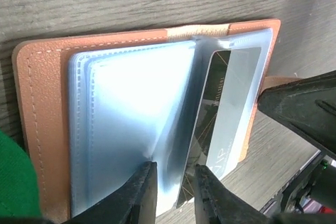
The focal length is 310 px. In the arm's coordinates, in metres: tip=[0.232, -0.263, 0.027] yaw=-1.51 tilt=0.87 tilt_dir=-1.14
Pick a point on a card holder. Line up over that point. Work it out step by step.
Card holder: at (40, 114)
Spot straight below the gripper: (161, 160)
Offset right in the image ≈ -0.050 m
Offset up in the image ≈ 0.047 m
Image right, in the arm's axes = (cos(yaw), sin(yaw)) = (cos(-1.51), sin(-1.51)) = (0.061, -0.998)
Image up, in the arm's axes = (-sin(yaw), cos(yaw)) = (0.998, 0.061)
Move = offset right · image right + offset up · image up = -0.050 · (0.061, -0.998) + 0.047 · (0.998, 0.061) = (0.044, 0.053) m
Target = tip + move = (0.232, -0.263) + (0.044, 0.053) = (0.276, -0.210) m
Length of the move = √(0.044² + 0.053²) = 0.069 m
Lined up before the move (within 0.02 m)? 0.069 ≥ 0.02, so no
